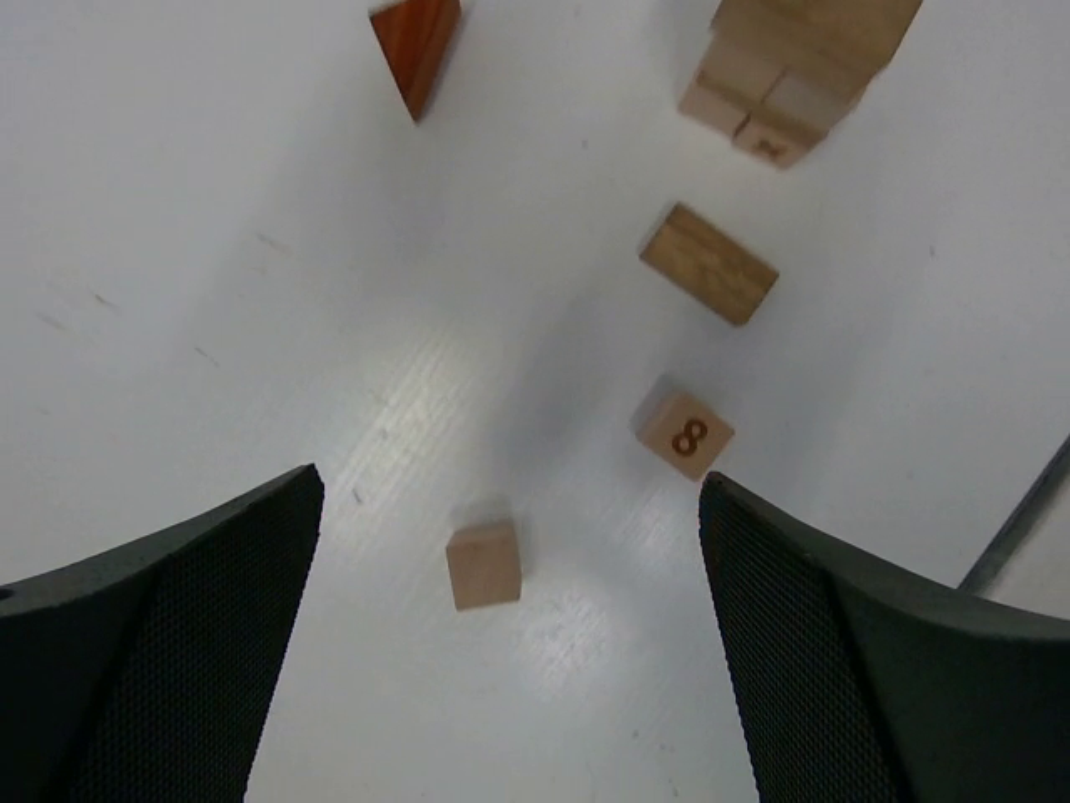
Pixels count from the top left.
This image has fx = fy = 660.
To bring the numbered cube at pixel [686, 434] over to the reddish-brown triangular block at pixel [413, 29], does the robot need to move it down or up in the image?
up
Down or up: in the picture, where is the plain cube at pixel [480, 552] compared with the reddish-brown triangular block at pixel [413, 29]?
down
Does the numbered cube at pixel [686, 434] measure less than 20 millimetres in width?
no
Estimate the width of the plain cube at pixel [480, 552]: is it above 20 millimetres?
yes
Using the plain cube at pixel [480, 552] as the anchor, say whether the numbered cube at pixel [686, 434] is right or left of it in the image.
right
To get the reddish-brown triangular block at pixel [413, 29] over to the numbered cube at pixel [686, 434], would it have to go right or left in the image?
right
